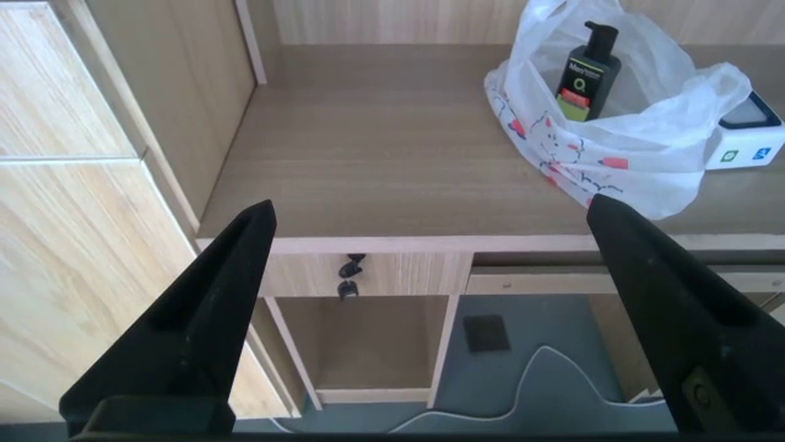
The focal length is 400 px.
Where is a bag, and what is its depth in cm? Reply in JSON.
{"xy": [613, 135], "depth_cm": 40.2}
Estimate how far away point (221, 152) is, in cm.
51.6
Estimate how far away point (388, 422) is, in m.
1.002
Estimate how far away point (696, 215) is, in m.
0.481
